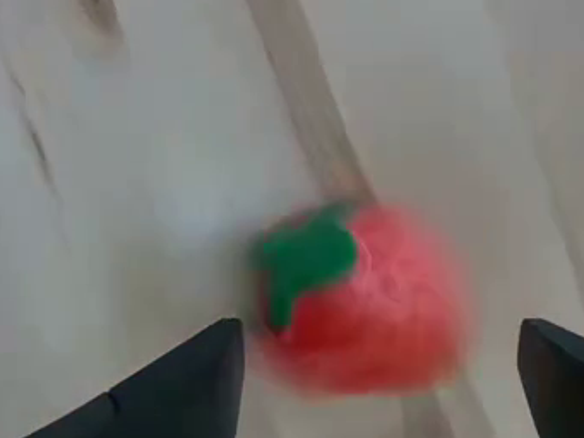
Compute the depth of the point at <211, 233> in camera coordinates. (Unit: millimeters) It's about 149 millimeters away.
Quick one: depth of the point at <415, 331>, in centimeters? 12.0 centimeters.
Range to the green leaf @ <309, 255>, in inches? Depth: 4.8 inches.
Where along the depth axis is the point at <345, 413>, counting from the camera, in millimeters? 149 millimeters, roughly.
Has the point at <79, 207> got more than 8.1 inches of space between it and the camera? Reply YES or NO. NO.
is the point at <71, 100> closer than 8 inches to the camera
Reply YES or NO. YES.
